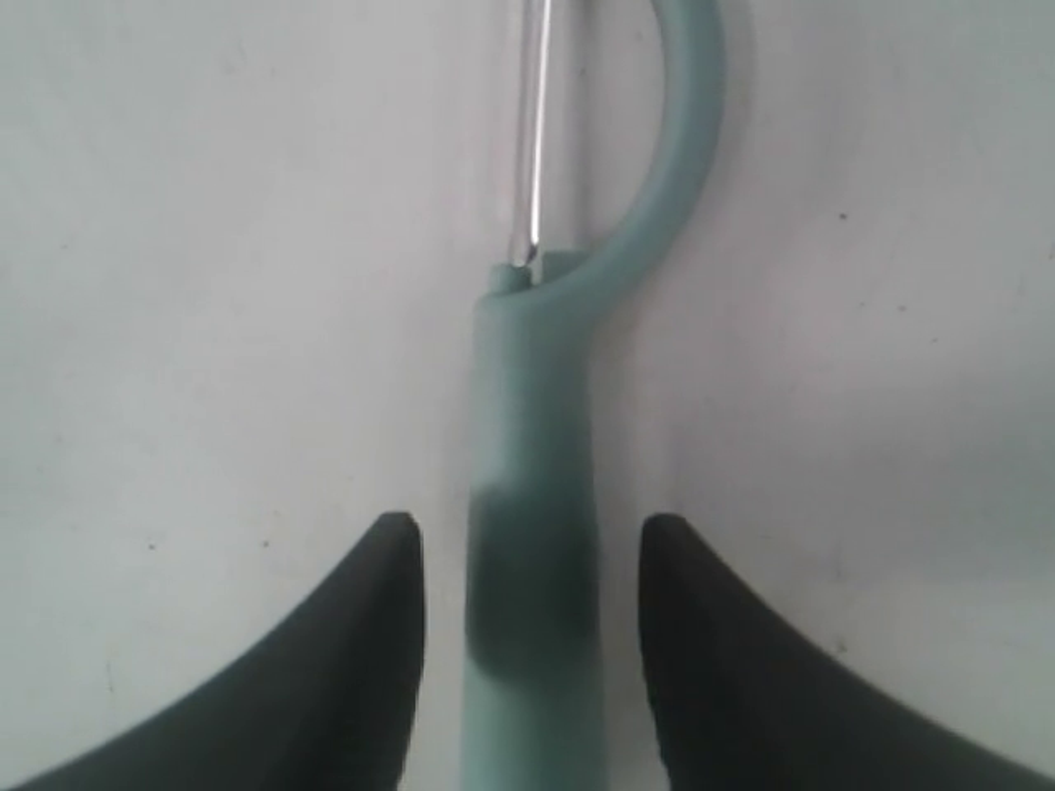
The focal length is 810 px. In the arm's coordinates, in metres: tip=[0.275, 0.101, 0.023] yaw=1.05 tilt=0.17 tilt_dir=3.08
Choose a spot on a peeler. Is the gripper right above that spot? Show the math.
Peeler: pixel (533, 378)
Going straight down, the gripper lands at: (522, 576)
Offset right in the picture ≈ 0.001 m
Offset up in the picture ≈ 0.029 m
Picture right, in the arm's axes = (cos(yaw), sin(yaw)) = (cos(1.05), sin(1.05)) = (0.498, 0.867)
Picture up, in the arm's axes = (-sin(yaw), cos(yaw)) = (-0.867, 0.498)
Move = offset right * picture right + offset up * picture up = 0.001 * (0.498, 0.867) + 0.029 * (-0.867, 0.498) = (-0.025, 0.015) m
New position = tip + move = (0.275, 0.101) + (-0.025, 0.015) = (0.250, 0.116) m
Length of the move = sqrt((-0.025)^2 + 0.015^2) = 0.029 m
Lined up (within 0.02 m)? 0.029 >= 0.02, so no
